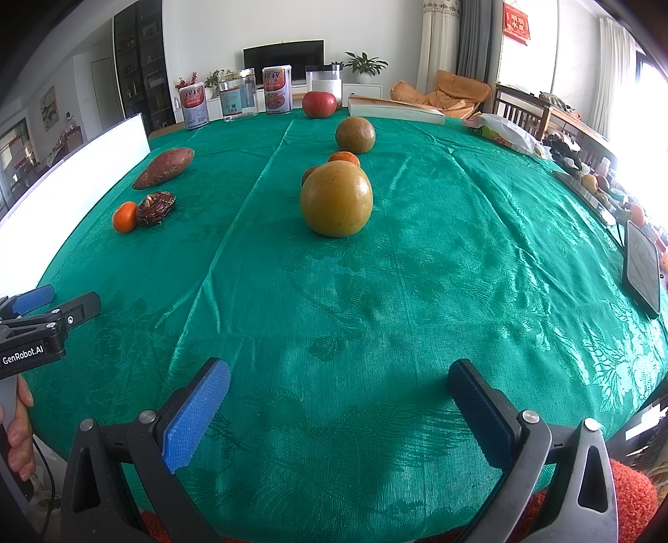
Q: Could you tell me whether the large yellow-green fruit near [336, 198] would fit into a gap 7.2 cm wide?
A: Yes
Q: From this vantage point, how far off is the round greenish fruit near [355, 134] in centimetres? A rough figure will do. Just the number.
A: 26
Q: what depth is the large yellow-green fruit near [336, 198] at
In centimetres, please. A rough figure will do. Just the number.
A: 15
Q: Give the depth of the red apple near [319, 104] relative to the camera. In centimetres, please. A rough figure will do. Just the number.
A: 40
Q: Range to the book near [394, 109] in centimetres? A rough figure will do. Just the number.
A: 43
